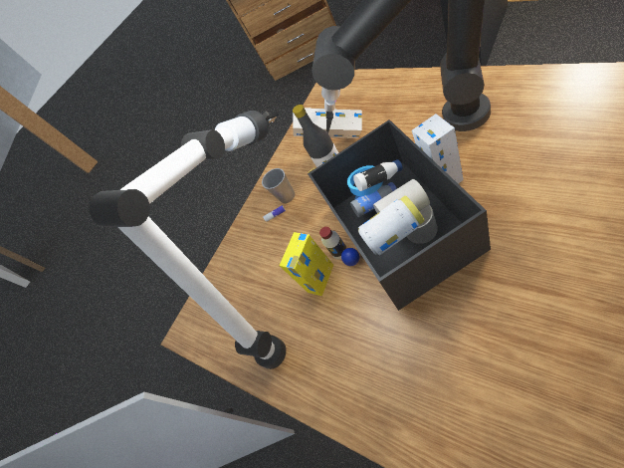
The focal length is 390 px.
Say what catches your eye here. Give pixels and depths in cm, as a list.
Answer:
- cup [282, 189]: 118.4 cm
- box [307, 264]: 94.1 cm
- bottle [376, 174]: 94.8 cm
- ball [350, 257]: 99.8 cm

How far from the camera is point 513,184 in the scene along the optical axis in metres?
0.960

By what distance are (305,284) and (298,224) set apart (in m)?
0.254

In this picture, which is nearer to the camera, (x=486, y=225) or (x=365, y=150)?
(x=486, y=225)

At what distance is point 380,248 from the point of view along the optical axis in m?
0.835

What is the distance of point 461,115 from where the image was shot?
1086 mm

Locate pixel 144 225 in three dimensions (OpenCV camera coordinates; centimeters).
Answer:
(-26.3, -1.4, 63.1)

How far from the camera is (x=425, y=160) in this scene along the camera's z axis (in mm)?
920

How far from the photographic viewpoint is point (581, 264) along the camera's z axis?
31.75 inches

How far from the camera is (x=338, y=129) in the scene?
1190 mm

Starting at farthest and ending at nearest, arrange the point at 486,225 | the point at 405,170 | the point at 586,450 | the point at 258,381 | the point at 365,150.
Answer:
the point at 405,170 → the point at 365,150 → the point at 258,381 → the point at 486,225 → the point at 586,450

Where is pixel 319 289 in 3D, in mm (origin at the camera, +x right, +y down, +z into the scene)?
(22, 140, 1011)

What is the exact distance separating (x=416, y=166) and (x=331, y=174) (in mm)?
228

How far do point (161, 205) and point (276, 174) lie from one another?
5.172 ft

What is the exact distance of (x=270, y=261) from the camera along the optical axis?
115.6 centimetres

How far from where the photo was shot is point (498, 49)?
205.1 cm

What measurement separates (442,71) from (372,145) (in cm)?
27.5
